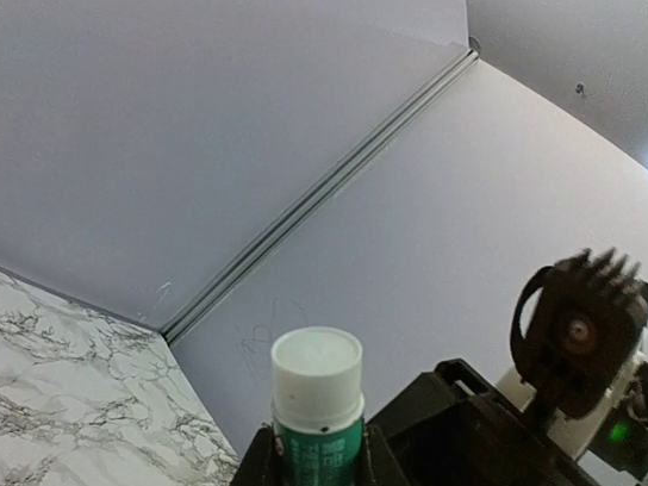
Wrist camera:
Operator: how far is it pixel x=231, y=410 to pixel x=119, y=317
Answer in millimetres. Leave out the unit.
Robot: 272
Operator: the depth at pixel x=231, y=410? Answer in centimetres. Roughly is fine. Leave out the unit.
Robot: 71
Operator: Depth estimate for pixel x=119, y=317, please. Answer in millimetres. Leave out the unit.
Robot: 644
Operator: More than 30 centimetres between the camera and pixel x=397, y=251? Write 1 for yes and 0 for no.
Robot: 1
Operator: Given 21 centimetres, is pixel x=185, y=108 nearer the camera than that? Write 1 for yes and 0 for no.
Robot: 0
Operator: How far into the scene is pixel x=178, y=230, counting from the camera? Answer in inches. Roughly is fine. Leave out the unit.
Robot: 26
